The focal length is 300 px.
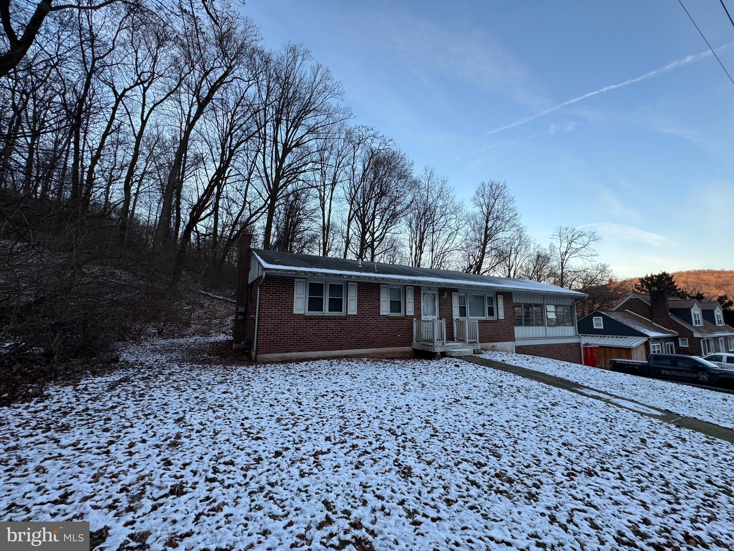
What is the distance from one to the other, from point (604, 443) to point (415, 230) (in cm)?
2727

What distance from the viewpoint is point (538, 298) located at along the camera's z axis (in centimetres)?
1653

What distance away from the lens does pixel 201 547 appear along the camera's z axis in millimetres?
2430

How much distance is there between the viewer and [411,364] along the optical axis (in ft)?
32.9

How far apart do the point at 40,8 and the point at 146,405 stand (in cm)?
737

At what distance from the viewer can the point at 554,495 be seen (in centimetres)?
352

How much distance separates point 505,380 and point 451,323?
4572mm

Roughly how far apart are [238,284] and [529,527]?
12415 millimetres

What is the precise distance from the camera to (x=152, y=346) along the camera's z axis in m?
11.5

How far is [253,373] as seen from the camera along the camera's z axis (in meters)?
7.84

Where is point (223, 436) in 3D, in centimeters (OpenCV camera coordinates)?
(-209, 233, 436)

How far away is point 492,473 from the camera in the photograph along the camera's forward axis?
3.89m

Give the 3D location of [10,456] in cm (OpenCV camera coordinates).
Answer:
(-414, 210, 348)

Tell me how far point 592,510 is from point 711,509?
157 centimetres

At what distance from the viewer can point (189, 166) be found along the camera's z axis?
1919 cm

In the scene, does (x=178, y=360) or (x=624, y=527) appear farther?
(x=178, y=360)

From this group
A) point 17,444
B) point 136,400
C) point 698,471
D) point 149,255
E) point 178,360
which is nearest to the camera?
point 17,444

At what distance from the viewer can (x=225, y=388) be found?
6551mm

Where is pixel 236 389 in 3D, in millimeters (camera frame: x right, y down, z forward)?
(-2845, 2470, 6543)

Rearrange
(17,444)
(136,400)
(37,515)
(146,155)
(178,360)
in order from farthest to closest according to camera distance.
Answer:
1. (146,155)
2. (178,360)
3. (136,400)
4. (17,444)
5. (37,515)

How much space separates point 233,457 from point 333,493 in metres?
1.43

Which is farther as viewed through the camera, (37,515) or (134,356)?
(134,356)
